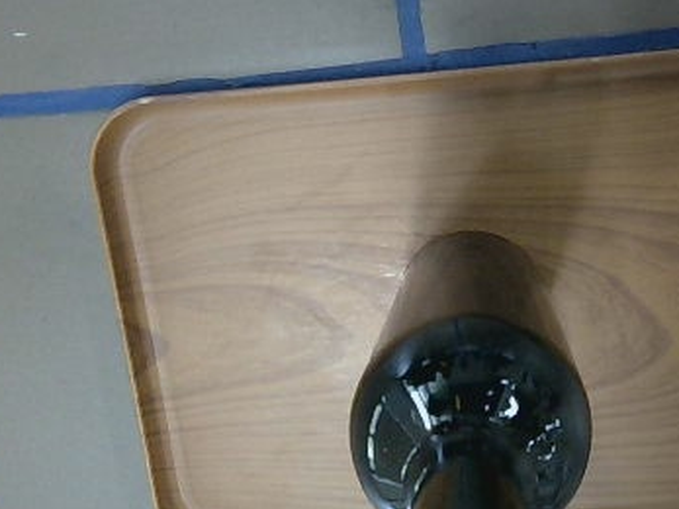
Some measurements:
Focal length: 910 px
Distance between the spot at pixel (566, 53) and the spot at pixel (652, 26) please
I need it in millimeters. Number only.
38

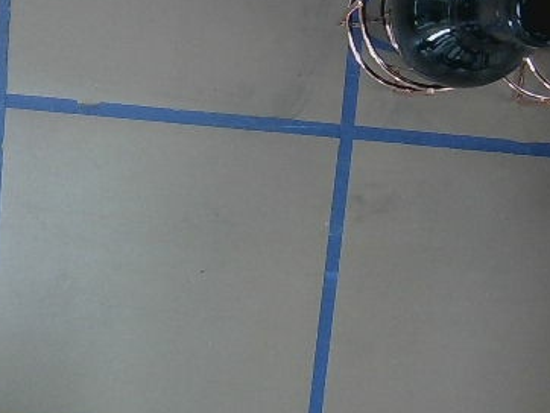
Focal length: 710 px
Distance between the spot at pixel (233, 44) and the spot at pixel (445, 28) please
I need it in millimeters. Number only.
205

